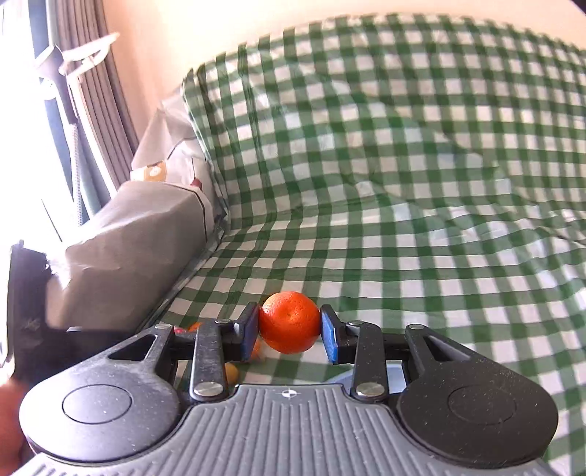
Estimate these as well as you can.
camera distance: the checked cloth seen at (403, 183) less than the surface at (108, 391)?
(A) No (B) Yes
A
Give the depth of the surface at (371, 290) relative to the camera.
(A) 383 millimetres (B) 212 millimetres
A
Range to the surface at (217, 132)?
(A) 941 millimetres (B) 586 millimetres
B
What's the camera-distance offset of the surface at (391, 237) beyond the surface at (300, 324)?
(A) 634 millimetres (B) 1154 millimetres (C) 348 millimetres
C
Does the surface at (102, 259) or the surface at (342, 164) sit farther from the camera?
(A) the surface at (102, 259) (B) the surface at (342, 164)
B
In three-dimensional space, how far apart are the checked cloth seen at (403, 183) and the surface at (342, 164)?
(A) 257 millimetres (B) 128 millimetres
B
